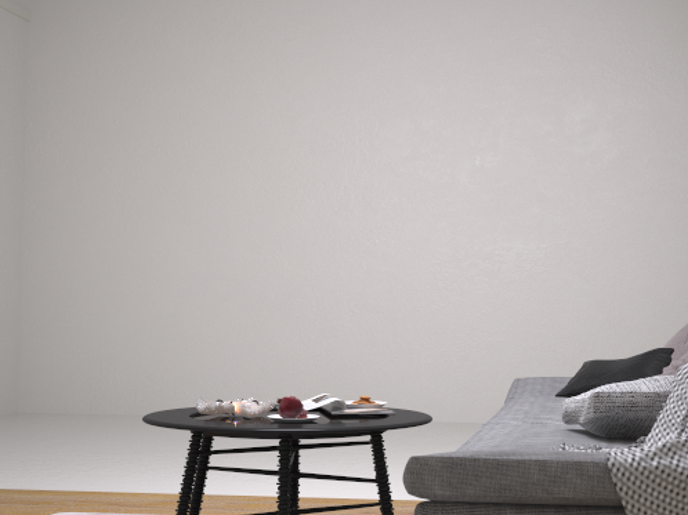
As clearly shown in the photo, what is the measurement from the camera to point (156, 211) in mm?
9301

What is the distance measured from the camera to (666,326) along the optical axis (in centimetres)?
847

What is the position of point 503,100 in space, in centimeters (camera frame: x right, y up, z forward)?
(115, 114, 879)

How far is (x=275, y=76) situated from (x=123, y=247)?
5.55 feet

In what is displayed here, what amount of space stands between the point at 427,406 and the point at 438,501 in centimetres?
628

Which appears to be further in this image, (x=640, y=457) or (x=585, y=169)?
(x=585, y=169)

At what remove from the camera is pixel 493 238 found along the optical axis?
8.76 metres

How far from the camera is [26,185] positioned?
952 centimetres

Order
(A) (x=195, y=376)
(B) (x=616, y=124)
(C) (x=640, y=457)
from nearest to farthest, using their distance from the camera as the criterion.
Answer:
(C) (x=640, y=457) < (B) (x=616, y=124) < (A) (x=195, y=376)

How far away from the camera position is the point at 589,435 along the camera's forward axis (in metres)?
3.34

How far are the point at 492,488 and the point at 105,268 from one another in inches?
283

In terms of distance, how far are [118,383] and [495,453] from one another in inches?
279

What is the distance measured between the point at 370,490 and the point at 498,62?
4.27 metres

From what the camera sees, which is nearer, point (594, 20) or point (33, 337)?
point (594, 20)

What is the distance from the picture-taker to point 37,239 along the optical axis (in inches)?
373

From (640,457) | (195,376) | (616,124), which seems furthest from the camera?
(195,376)

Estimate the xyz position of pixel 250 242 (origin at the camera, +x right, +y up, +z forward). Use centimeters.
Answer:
(-67, 11, 914)

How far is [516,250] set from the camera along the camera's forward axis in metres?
8.73

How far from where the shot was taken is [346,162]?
9.01 meters

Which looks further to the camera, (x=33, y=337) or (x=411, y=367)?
(x=33, y=337)

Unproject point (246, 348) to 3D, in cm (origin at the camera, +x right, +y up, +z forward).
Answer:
(-70, -67, 911)

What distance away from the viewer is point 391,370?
8877 millimetres

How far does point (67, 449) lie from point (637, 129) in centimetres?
440
